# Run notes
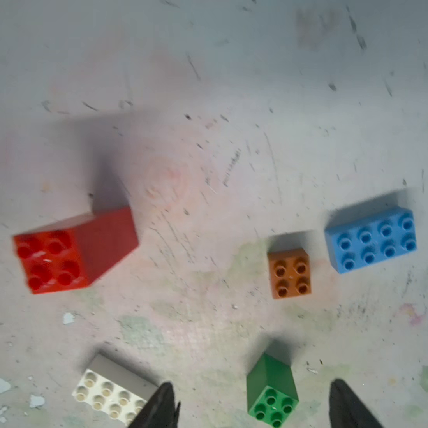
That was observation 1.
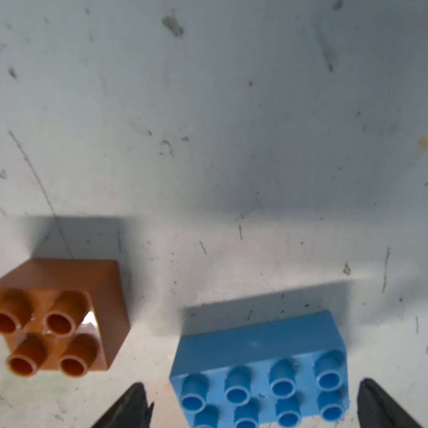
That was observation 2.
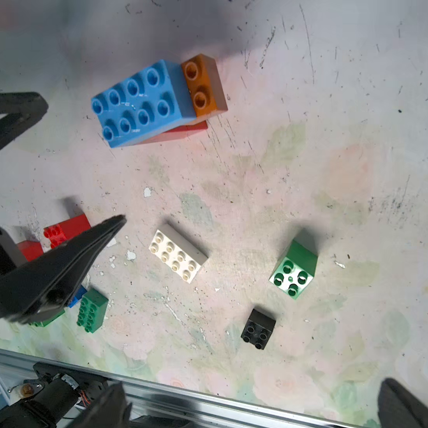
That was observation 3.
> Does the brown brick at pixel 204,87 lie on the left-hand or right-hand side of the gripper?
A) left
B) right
A) left
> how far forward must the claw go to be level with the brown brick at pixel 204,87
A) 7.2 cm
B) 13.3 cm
B) 13.3 cm
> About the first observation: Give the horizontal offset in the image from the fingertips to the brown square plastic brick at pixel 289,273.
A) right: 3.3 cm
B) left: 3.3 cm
A) right: 3.3 cm
